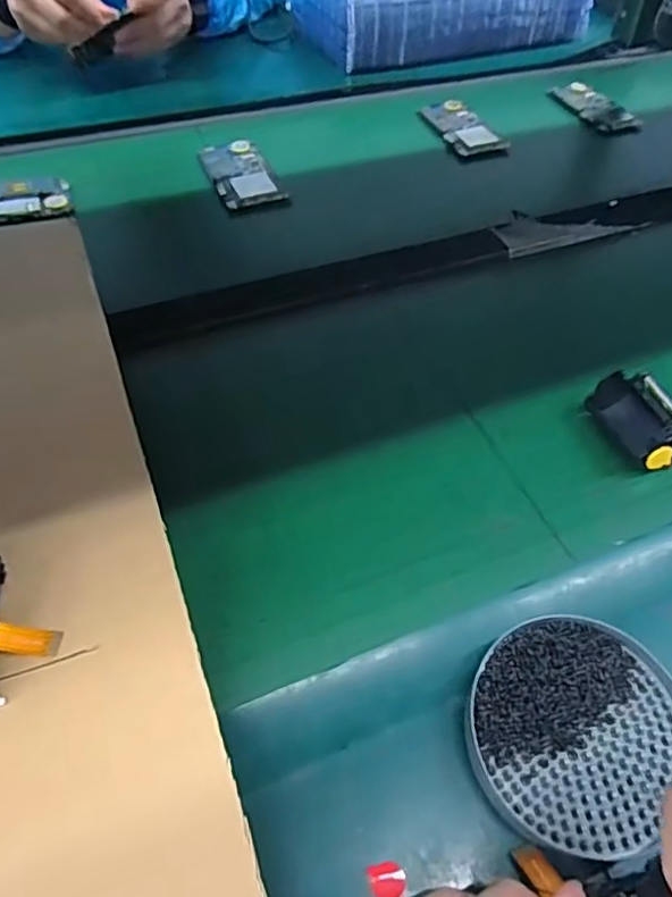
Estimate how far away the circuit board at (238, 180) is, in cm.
67.0
